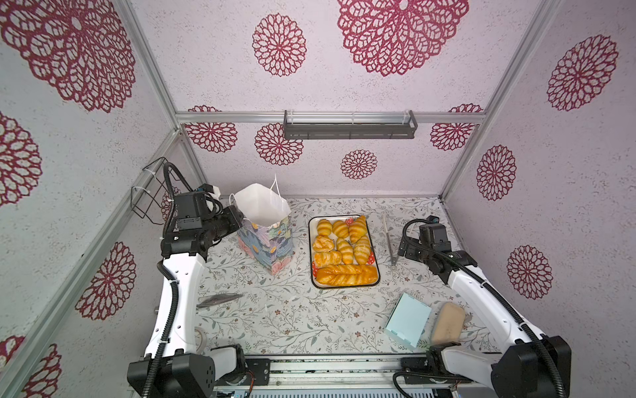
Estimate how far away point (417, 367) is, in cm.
75.8
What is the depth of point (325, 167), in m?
1.16
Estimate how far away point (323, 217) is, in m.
1.15
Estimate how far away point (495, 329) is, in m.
0.46
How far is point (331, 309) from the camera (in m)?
0.89
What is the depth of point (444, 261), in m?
0.57
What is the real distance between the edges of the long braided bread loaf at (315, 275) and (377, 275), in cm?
23.4
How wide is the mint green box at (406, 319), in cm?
11.0
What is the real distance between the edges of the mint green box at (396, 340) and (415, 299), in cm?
15.9
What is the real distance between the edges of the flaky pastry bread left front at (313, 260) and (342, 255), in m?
0.12
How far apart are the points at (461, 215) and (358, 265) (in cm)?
59.4
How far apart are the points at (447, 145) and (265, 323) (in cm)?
103.4
